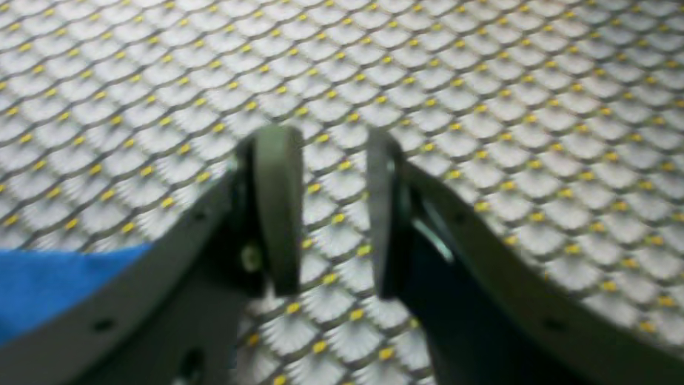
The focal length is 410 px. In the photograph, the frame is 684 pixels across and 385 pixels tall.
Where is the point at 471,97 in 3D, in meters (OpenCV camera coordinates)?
(0.098, -0.072, 0.309)

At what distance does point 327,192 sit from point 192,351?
0.201 m

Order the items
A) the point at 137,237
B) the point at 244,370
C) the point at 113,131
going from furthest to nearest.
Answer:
1. the point at 113,131
2. the point at 137,237
3. the point at 244,370

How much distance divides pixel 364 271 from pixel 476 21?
0.236 m

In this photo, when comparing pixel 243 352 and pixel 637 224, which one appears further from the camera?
pixel 637 224

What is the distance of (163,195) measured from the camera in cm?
26.4

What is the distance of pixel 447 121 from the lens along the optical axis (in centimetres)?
29.9

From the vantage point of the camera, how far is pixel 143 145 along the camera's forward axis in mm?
278

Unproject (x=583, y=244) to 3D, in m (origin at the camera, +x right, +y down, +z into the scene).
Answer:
(0.156, 0.034, 0.266)

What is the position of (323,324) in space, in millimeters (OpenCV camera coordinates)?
(-11, 77, 237)

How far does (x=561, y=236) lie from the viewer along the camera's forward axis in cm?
26.7

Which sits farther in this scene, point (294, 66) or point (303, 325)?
point (294, 66)

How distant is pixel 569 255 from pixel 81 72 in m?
0.370

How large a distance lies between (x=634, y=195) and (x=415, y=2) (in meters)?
0.226

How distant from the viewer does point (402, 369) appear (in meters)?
0.229

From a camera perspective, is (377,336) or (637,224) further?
(637,224)

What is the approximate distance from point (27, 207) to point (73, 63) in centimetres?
12.0

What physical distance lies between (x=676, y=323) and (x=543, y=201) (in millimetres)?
102

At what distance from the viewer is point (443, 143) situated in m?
0.291

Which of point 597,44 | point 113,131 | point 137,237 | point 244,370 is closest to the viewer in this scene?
point 244,370

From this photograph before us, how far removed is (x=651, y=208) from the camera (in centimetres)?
27.9

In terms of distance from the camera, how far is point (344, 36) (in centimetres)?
32.9

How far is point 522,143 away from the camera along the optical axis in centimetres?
29.5
